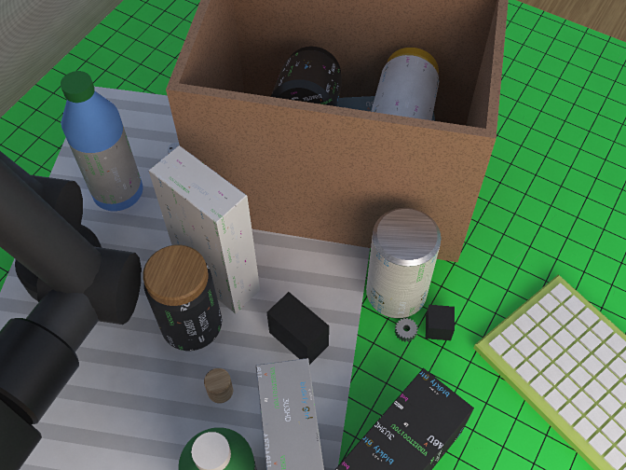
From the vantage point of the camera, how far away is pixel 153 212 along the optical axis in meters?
0.90

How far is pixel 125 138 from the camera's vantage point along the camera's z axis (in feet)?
2.74

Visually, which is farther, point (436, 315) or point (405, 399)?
point (436, 315)

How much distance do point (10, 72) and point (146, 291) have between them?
53.0 cm

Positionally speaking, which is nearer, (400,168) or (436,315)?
(400,168)

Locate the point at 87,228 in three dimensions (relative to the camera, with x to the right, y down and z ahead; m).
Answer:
(-0.246, -0.007, 0.851)

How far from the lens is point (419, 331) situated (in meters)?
0.82

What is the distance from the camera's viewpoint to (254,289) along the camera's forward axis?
0.83 m

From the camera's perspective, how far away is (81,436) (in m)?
0.76

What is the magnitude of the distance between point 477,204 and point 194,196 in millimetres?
367

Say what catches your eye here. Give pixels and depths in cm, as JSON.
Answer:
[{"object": "block", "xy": [298, 327], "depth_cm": 76.9}, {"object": "can", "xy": [401, 261], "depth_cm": 72.7}, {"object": "bottle", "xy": [100, 144], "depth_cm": 80.1}, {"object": "cylinder", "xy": [218, 385], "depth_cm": 75.8}]

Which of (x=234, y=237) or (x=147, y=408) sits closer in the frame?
(x=234, y=237)

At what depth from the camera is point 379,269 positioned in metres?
0.76

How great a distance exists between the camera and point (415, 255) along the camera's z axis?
2.390ft

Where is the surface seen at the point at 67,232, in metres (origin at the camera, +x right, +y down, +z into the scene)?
(-0.212, -0.002, 0.672)

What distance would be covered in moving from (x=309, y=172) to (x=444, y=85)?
233 mm

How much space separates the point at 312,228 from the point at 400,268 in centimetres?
15.9

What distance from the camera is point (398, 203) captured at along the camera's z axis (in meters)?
0.79
